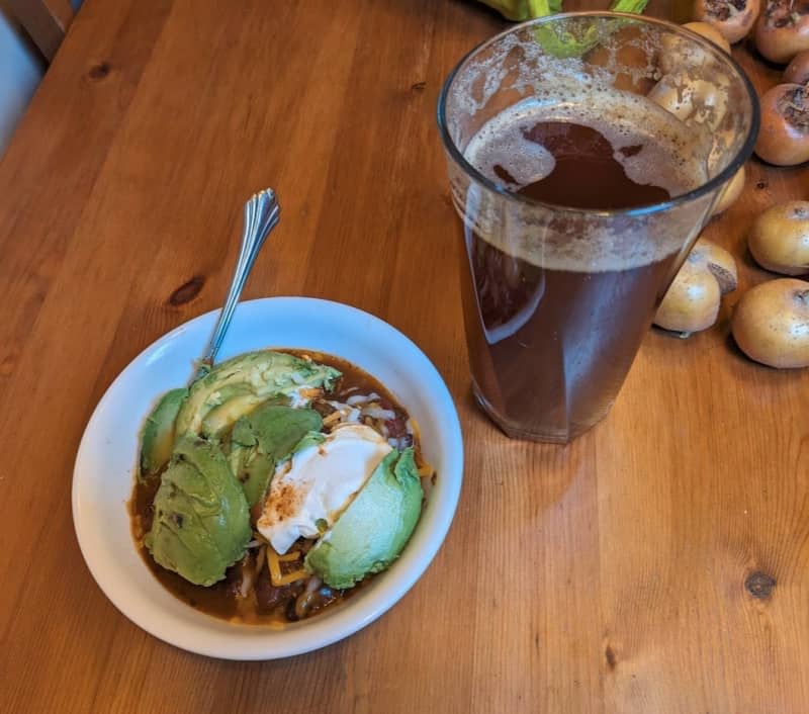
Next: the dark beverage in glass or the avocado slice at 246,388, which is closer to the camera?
dark beverage in glass
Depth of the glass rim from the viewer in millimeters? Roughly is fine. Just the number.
325
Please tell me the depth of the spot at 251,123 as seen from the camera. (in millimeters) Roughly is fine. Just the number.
545
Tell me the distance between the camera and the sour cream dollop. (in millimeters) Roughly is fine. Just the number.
383
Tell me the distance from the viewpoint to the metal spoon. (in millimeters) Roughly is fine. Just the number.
456
